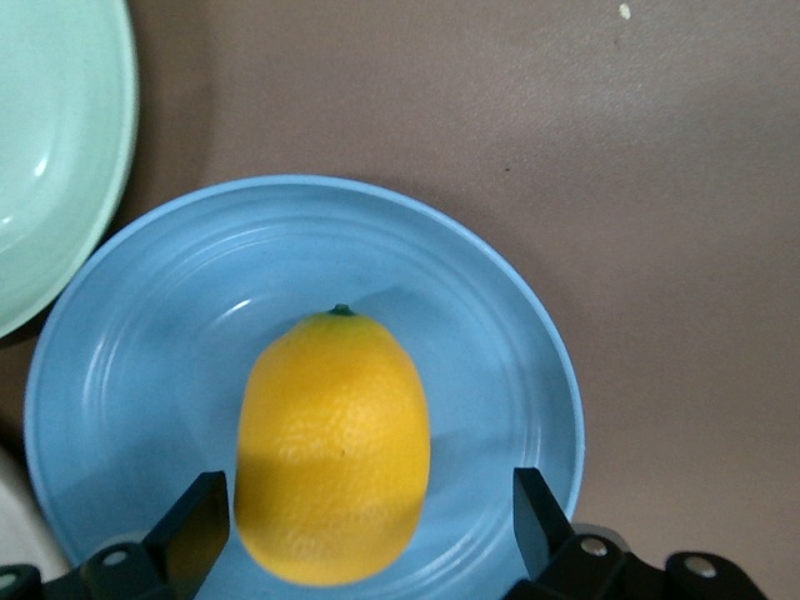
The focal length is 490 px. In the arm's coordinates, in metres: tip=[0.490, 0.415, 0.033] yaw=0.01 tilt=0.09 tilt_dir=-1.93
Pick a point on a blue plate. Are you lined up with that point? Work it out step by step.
Blue plate: at (500, 325)
Spot straight below the gripper: (371, 478)
Error right in the picture ≈ 0.044 m
Error up in the picture ≈ 0.050 m
Picture right, in the arm's axes = (cos(yaw), sin(yaw)) = (cos(0.01), sin(0.01)) = (1.000, 0.010)
Picture up, in the arm's axes = (-sin(yaw), cos(yaw)) = (-0.010, 1.000)
Move = error right * picture right + error up * picture up = 0.044 * (1.000, 0.010) + 0.050 * (-0.010, 1.000) = (0.043, 0.050) m
Goal = tip + move = (0.490, 0.415) + (0.043, 0.050) = (0.533, 0.465) m
Distance to move = sqrt(0.043^2 + 0.050^2) = 0.066 m
Lined up (within 0.02 m)? 0.066 >= 0.02, so no
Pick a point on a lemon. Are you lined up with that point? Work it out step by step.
Lemon: at (333, 449)
Spot straight below the gripper: (371, 478)
Error right in the picture ≈ -0.009 m
Error up in the picture ≈ 0.024 m
Picture right, in the arm's axes = (cos(yaw), sin(yaw)) = (cos(0.01), sin(0.01)) = (1.000, 0.010)
Picture up, in the arm's axes = (-sin(yaw), cos(yaw)) = (-0.010, 1.000)
Move = error right * picture right + error up * picture up = -0.009 * (1.000, 0.010) + 0.024 * (-0.010, 1.000) = (-0.009, 0.024) m
Goal = tip + move = (0.490, 0.415) + (-0.009, 0.024) = (0.481, 0.439) m
Distance to move = sqrt((-0.009)^2 + 0.024^2) = 0.026 m
Lined up (within 0.02 m)? 0.026 >= 0.02, so no
